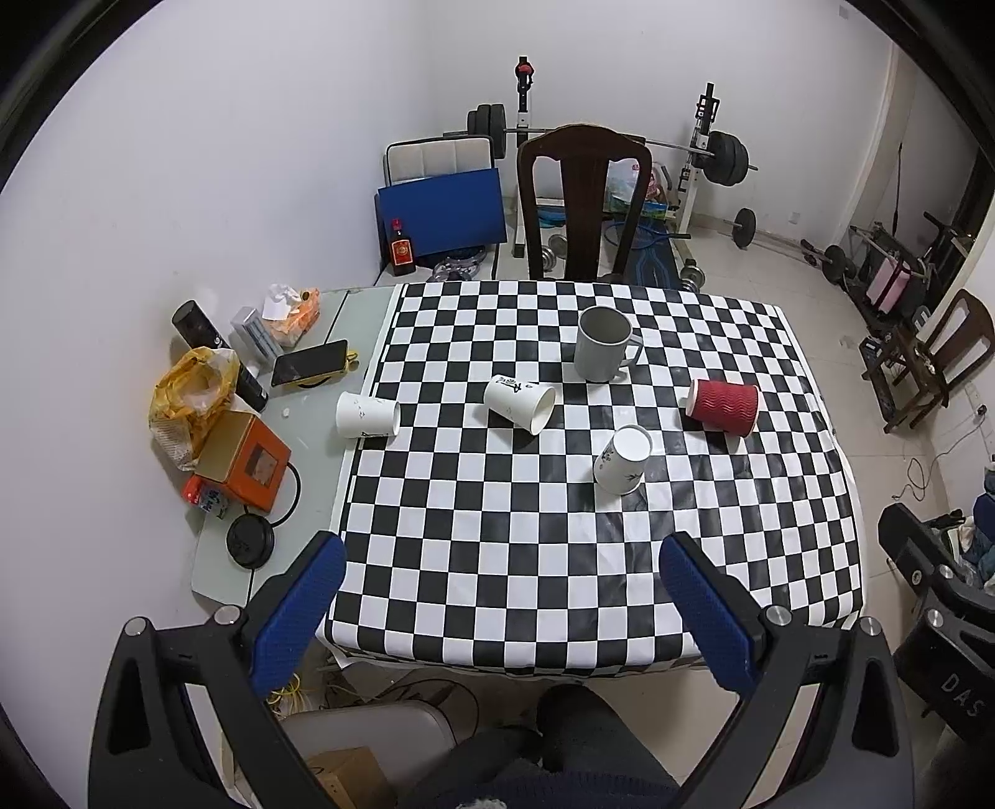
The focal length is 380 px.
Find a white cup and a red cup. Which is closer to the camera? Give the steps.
White cup: pixel (622, 461), depth ≈ 44.6 cm
Red cup: pixel (723, 405), depth ≈ 49.9 cm
Depths: 44.6 < 49.9
Closer: white cup
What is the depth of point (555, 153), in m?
0.902
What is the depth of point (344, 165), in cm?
87.2
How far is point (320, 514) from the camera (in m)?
0.510
